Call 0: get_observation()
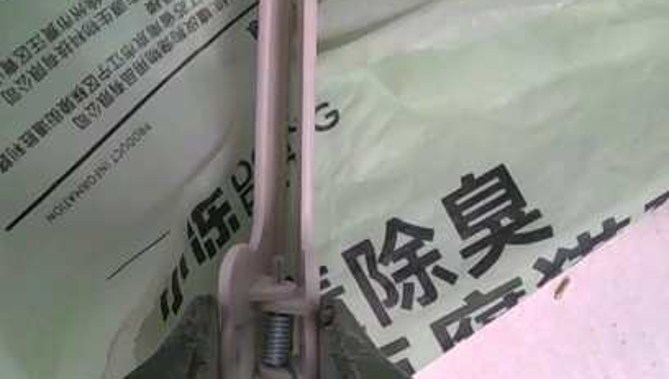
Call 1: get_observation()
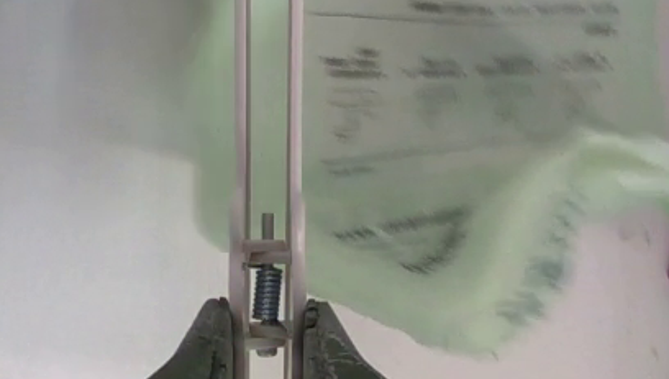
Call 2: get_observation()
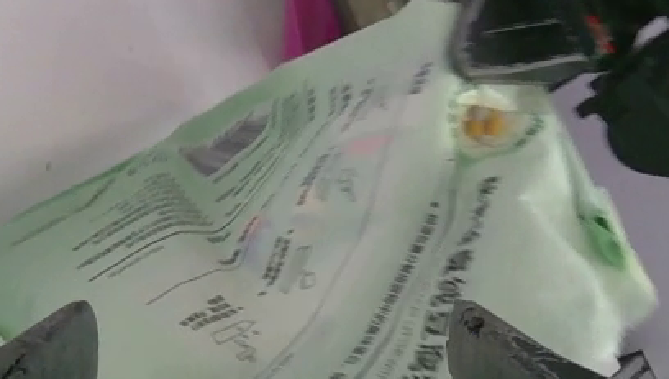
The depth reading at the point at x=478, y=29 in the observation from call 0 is 7 inches.
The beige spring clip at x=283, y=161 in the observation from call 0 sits 6 inches from the camera.
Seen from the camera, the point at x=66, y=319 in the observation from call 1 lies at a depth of 8 inches.
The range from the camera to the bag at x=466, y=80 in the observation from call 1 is 12 inches.
